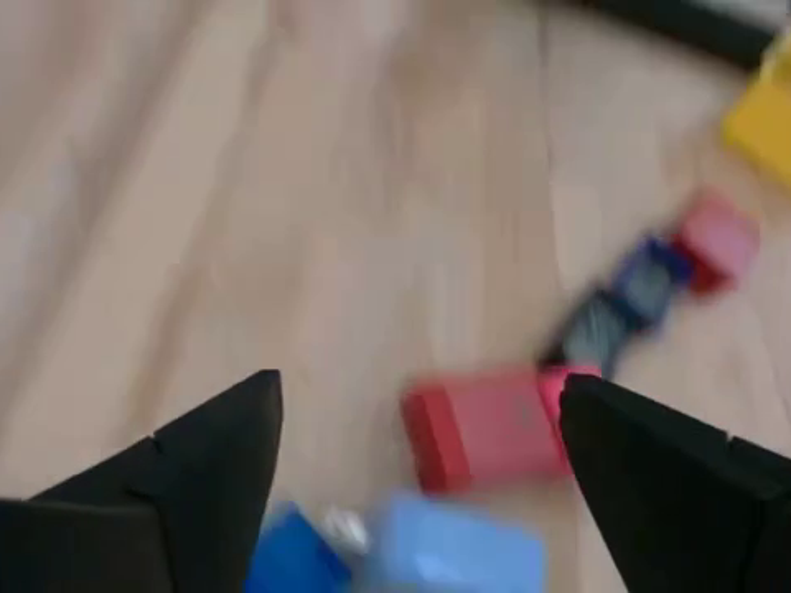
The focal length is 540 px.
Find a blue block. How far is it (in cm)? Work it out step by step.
Location: (447, 549)
Edge pixels: (373, 539), (544, 553)
Apparent size = sqrt((544 - 373)^2 + (553 - 539)^2) = 172 px
Real size ≈ 5.6 cm
Distance from the camera = focal length * real size / apparent size = 540 * 5.6 / 172 = 17.6 cm
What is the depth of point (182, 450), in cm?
7.0
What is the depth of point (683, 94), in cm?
43.0
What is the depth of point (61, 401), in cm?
19.7
